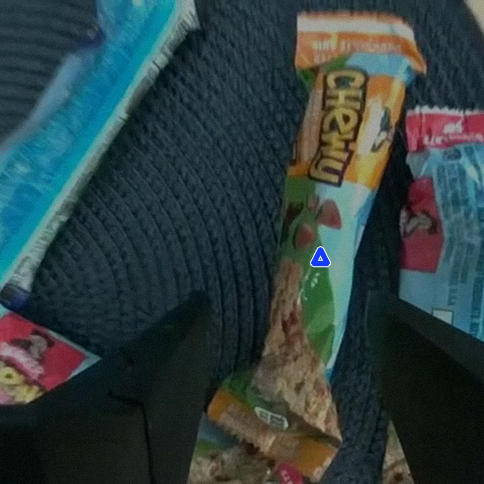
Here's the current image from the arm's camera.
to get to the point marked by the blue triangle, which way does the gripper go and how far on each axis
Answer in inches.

right 0.3 / up 0.4 / forward 0.5

